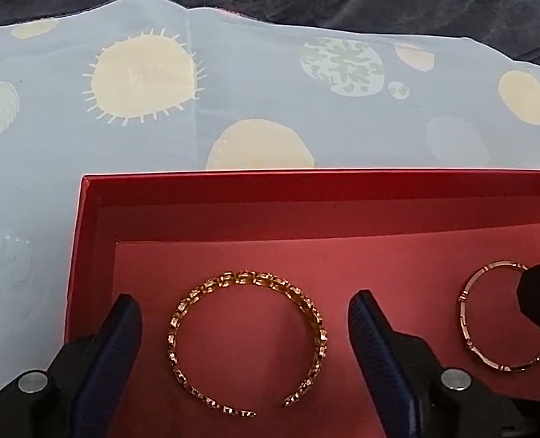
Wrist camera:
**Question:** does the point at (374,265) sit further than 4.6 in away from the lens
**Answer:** yes

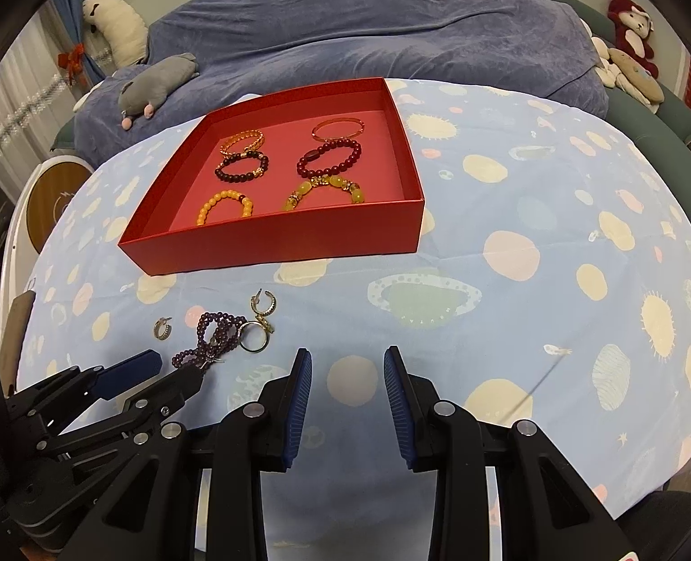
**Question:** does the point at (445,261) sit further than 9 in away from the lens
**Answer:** no

